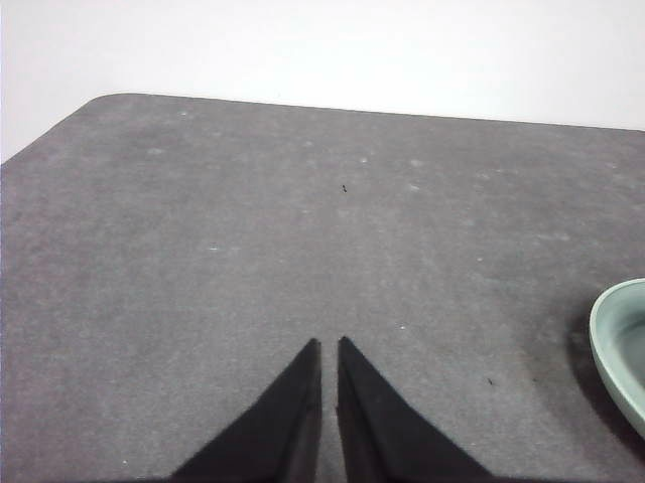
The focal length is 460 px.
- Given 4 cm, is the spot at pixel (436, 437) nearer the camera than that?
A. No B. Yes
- A
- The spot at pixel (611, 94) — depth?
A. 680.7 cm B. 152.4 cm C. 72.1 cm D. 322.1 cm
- C
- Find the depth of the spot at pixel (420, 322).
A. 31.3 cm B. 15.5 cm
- A
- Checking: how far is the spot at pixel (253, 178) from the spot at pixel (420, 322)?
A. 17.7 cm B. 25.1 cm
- B
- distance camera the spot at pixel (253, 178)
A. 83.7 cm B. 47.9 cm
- B
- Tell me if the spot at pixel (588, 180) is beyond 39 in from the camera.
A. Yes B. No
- B
